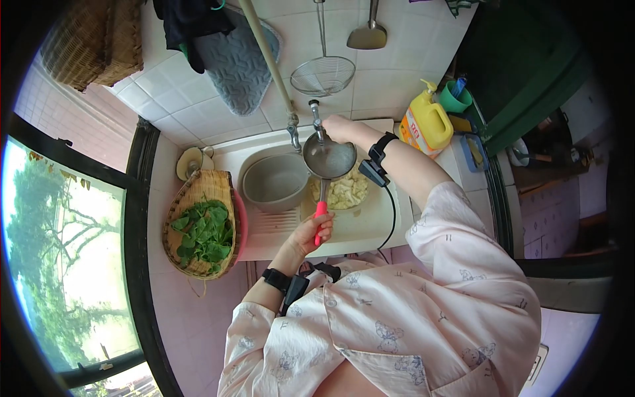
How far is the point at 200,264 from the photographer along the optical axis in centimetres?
56.4

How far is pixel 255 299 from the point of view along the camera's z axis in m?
0.370

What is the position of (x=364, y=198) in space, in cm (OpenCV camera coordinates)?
(20.3, 0.7, 77.6)

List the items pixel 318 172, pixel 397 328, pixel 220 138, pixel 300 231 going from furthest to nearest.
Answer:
pixel 220 138, pixel 318 172, pixel 300 231, pixel 397 328

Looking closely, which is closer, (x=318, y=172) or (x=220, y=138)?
(x=318, y=172)

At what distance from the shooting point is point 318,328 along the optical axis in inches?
9.32

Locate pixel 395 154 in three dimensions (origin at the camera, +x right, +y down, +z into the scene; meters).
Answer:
(0.144, -0.074, 0.327)

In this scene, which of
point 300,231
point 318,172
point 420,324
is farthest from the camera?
point 318,172

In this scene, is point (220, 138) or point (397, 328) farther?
point (220, 138)

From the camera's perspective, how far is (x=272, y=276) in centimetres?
39.9

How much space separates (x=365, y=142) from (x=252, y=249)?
0.534 meters

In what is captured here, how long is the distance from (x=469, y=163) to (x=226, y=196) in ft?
2.496

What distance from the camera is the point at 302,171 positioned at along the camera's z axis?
2.768 ft

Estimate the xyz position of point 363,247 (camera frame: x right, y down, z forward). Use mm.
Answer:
(168, 167, 643)

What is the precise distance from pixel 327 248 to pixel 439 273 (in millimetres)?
440

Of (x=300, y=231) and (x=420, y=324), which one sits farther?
(x=300, y=231)

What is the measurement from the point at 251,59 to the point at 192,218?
0.540 metres

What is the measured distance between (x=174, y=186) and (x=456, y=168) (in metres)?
0.994

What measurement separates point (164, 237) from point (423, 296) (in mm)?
748

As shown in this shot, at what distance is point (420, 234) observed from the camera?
0.263 metres

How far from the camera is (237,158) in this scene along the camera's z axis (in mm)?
760

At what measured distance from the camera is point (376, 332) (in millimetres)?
192

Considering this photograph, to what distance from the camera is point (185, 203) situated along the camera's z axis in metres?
0.623
